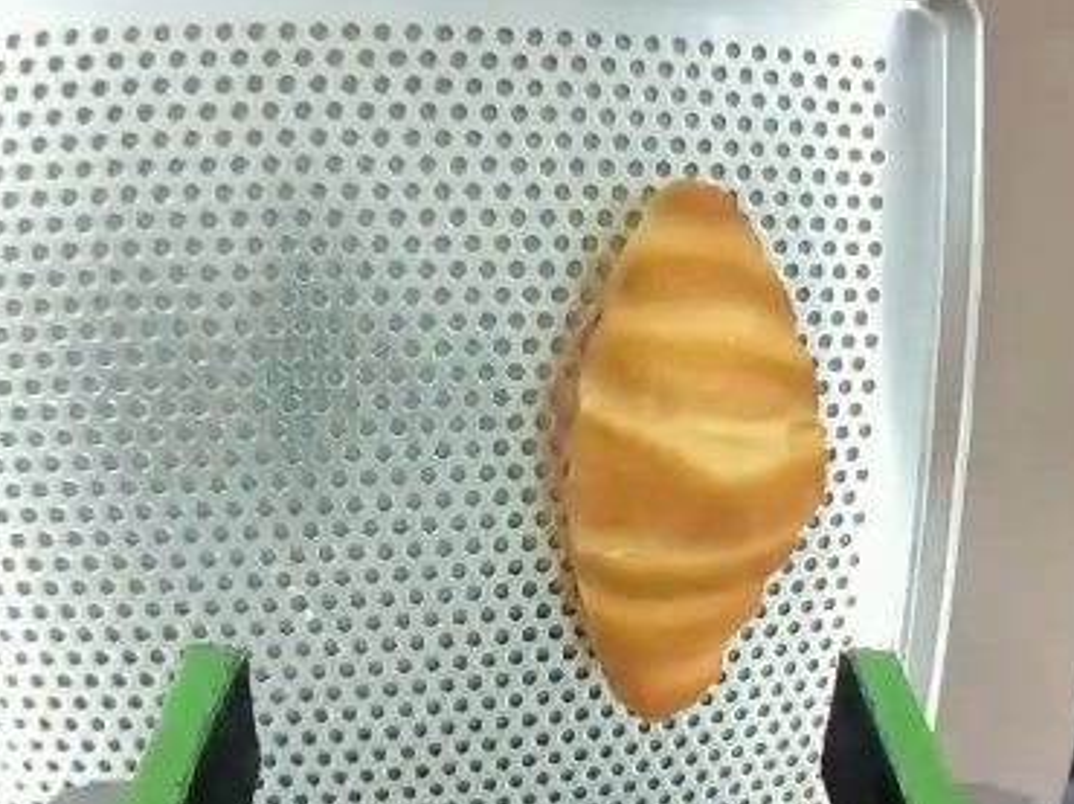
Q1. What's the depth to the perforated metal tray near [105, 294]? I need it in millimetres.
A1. ~256 millimetres

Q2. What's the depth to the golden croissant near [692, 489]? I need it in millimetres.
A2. ~247 millimetres

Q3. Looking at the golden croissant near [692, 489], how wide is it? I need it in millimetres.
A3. ~65 millimetres

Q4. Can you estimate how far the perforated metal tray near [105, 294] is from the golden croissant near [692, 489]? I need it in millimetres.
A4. ~156 millimetres

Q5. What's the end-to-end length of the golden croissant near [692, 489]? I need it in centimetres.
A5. ~14.0 centimetres

